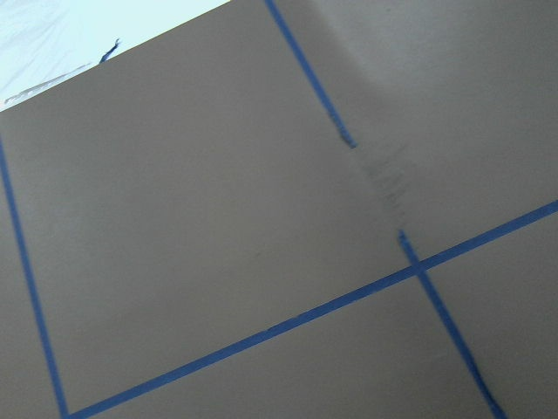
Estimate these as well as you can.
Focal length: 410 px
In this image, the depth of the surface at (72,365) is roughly 43 cm.
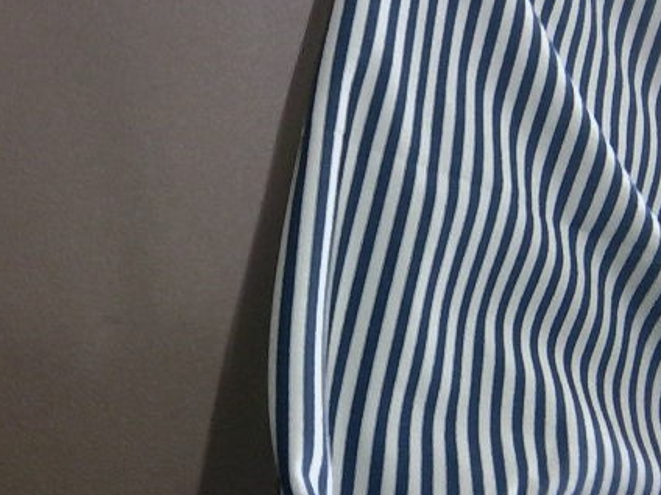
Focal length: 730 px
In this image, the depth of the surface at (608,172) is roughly 22 cm.
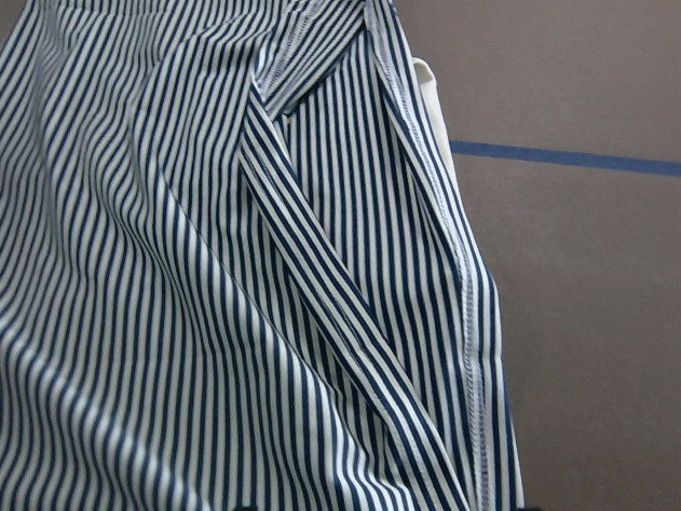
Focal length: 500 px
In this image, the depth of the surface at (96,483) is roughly 23 cm.
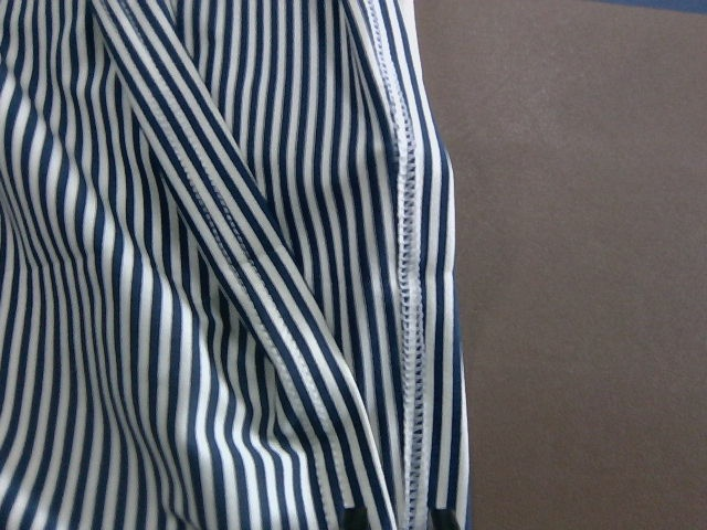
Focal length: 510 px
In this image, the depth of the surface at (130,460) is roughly 16 cm.
